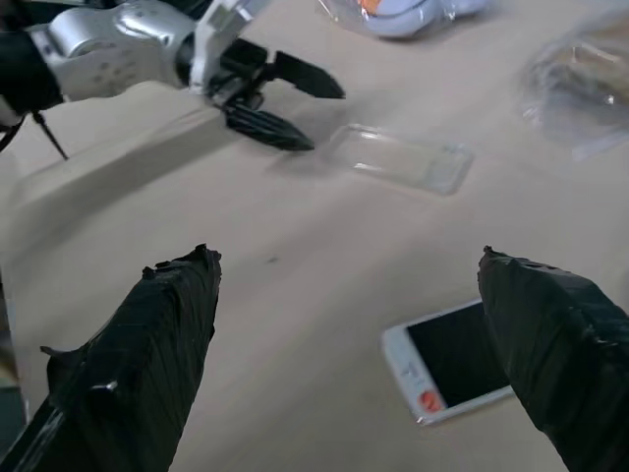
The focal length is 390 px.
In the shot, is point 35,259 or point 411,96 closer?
point 35,259

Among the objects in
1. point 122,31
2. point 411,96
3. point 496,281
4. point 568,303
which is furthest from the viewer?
point 411,96

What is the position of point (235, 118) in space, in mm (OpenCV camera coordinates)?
(-63, -100, 332)

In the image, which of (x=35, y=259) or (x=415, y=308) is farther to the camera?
(x=35, y=259)

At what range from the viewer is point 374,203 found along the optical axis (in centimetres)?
30.7

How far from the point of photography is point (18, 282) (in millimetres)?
296

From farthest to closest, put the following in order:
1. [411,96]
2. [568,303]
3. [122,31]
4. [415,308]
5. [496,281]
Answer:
1. [411,96]
2. [122,31]
3. [415,308]
4. [496,281]
5. [568,303]

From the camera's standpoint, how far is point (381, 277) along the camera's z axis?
25.8cm

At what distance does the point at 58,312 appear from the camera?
0.272 metres

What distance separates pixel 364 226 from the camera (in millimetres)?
292

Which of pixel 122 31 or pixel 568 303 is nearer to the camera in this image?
pixel 568 303

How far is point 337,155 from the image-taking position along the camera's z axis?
34.8 cm

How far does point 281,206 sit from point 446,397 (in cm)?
18.7

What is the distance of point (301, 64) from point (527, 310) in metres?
0.325

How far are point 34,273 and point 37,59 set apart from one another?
0.160 meters

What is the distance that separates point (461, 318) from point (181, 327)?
19.2cm

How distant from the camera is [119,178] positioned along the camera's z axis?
14.60 inches

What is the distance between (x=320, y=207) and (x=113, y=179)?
208mm

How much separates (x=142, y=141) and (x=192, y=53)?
0.134 m

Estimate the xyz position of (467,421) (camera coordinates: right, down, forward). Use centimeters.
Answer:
(7.8, 9.2, 19.0)

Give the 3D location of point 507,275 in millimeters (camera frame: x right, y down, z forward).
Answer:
(44, 9, 86)

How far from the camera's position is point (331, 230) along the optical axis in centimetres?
29.5

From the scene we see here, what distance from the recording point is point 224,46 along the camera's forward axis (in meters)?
0.311
